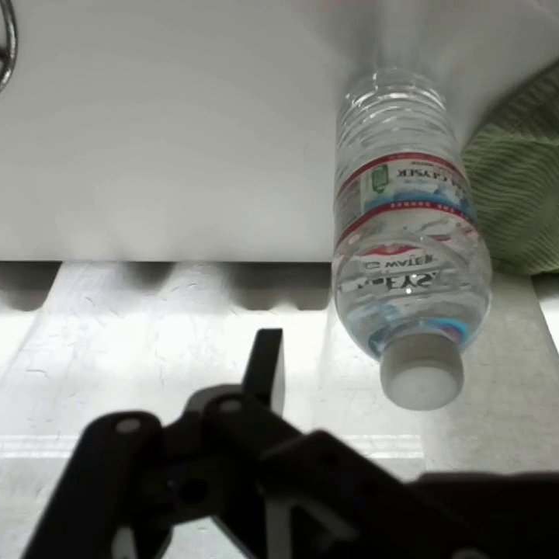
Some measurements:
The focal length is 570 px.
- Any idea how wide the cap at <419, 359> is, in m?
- approx. 0.027 m
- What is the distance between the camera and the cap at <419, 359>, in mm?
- approx. 183 mm
